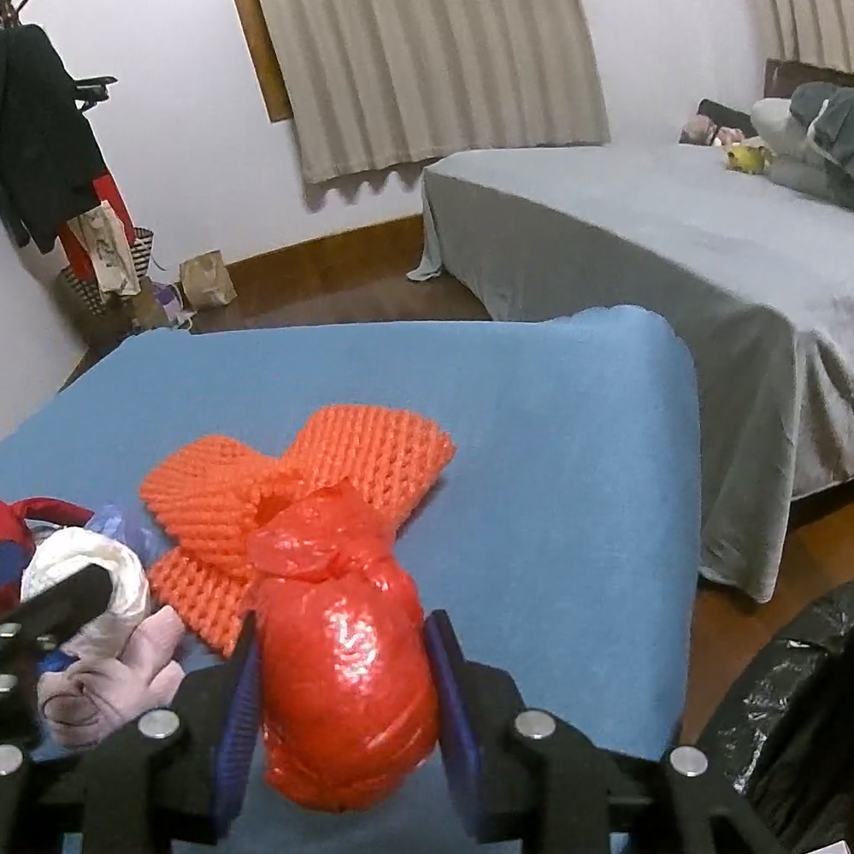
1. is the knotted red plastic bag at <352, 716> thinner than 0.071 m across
yes
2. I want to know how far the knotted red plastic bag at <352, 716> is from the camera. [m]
0.09 m
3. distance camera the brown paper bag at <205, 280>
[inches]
87 in
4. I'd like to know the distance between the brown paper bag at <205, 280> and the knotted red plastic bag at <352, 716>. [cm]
245 cm
